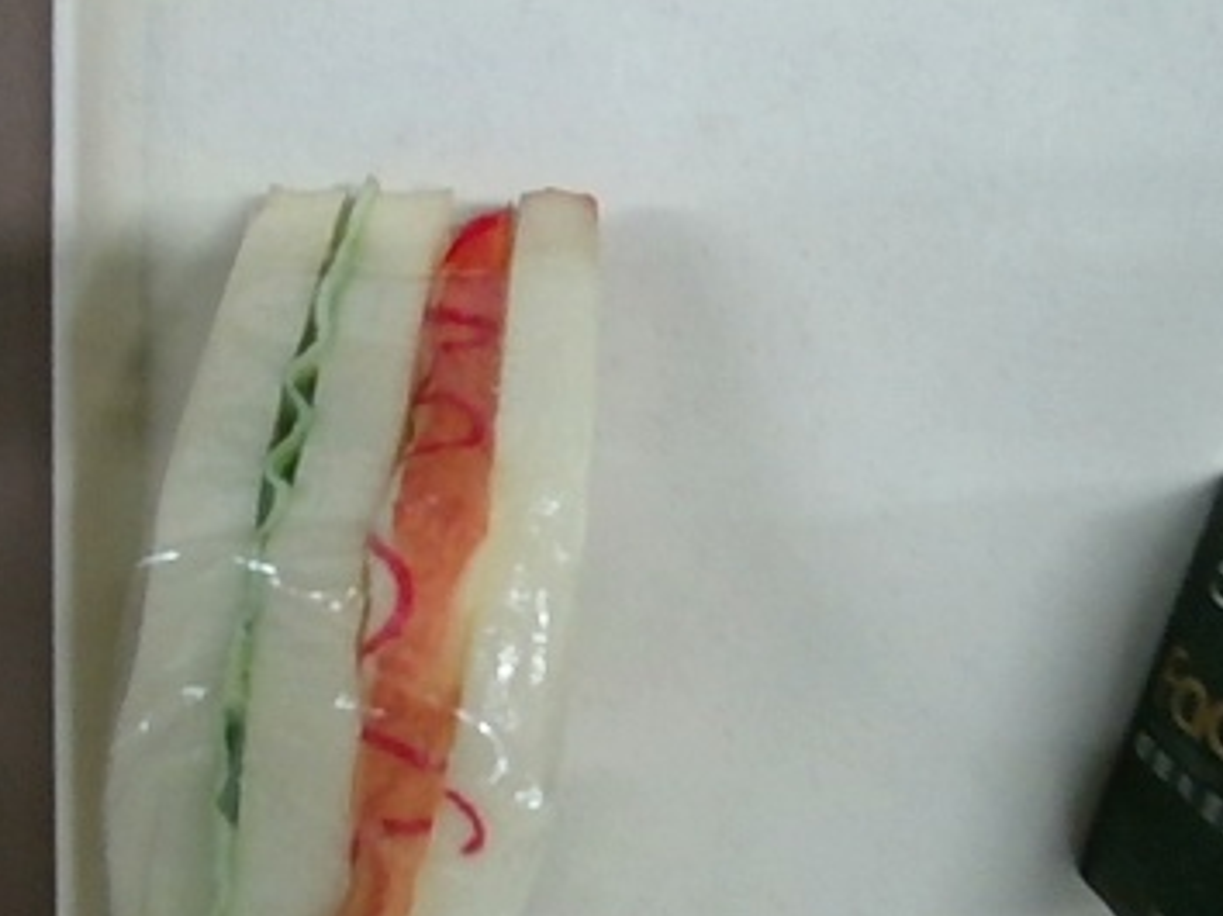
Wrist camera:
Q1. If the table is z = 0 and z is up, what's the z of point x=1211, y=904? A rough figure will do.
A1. Its height is 37 mm.

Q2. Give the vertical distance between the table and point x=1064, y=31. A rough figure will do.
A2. It's 0 mm up.

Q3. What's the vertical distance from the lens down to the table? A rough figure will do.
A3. The camera is at 204 mm.

